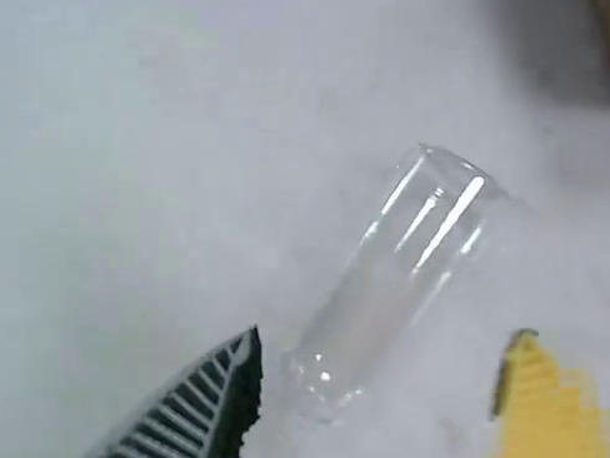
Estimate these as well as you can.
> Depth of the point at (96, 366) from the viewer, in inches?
9.7 inches
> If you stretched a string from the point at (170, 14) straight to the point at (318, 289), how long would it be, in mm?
157 millimeters
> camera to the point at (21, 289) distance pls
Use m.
0.273 meters
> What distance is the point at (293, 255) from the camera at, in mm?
225 millimeters
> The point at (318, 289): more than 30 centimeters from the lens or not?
nope
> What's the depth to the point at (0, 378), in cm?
26.6 centimeters
